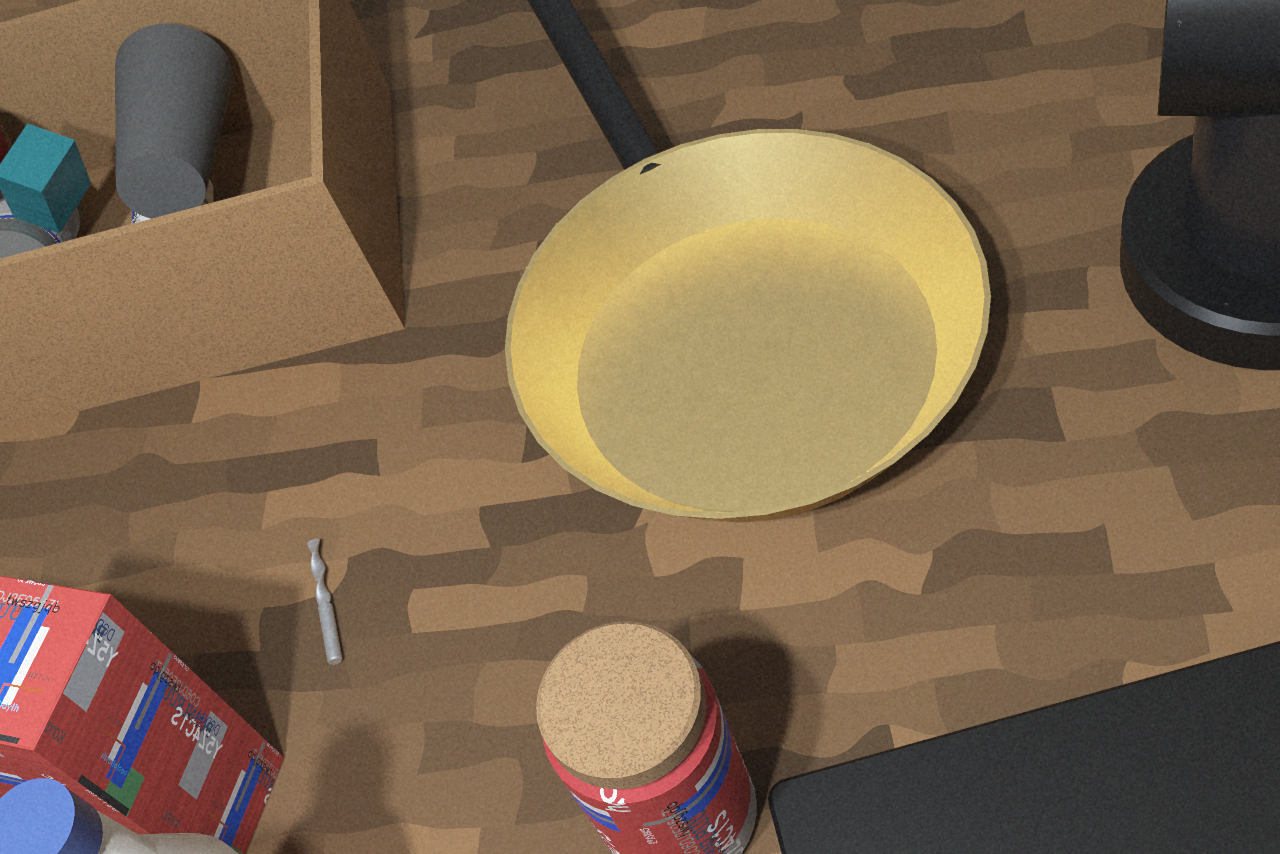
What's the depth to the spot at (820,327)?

0.78 m

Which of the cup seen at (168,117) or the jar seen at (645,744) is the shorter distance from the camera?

The jar

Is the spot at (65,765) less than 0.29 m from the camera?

No

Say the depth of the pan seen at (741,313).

0.80 m

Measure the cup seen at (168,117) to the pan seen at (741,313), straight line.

0.33 m

